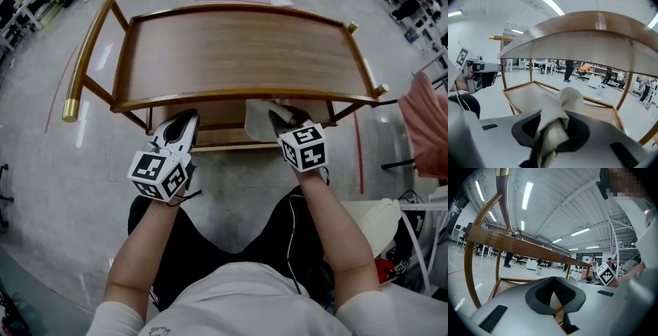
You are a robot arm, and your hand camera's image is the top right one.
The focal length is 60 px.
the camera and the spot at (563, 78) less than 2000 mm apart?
no
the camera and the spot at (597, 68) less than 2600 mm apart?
no
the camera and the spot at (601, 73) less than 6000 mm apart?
yes
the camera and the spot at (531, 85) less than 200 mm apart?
no
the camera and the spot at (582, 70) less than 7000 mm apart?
yes
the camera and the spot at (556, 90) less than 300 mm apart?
no
